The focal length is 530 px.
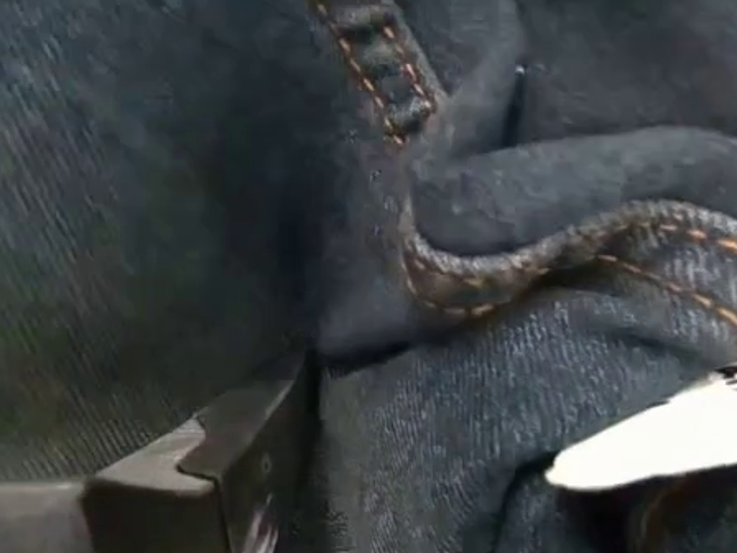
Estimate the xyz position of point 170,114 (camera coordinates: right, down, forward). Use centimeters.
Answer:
(-3.5, -2.8, 9.2)

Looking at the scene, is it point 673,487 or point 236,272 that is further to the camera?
point 236,272

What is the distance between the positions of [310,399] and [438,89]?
5.9cm

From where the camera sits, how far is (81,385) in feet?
0.30

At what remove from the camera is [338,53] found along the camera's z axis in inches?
3.64

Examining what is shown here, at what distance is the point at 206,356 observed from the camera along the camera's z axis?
0.320 ft

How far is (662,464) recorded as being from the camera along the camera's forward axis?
2.44 inches

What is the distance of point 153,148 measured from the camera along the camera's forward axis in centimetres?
9.1

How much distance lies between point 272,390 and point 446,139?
50 mm

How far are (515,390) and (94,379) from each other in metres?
0.07

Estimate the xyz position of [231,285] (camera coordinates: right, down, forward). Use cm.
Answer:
(-2.5, 0.2, 9.7)

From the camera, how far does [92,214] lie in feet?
0.29

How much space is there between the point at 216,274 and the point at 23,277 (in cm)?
3.2

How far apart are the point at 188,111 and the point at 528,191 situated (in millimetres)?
60

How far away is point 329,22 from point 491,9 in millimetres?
28

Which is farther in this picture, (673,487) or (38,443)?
(38,443)

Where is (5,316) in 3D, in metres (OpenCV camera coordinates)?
(-0.062, 0.007, 0.089)

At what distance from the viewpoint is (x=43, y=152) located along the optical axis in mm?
87

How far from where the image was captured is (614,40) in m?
0.09

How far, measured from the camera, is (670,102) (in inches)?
3.53

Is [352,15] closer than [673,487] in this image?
No
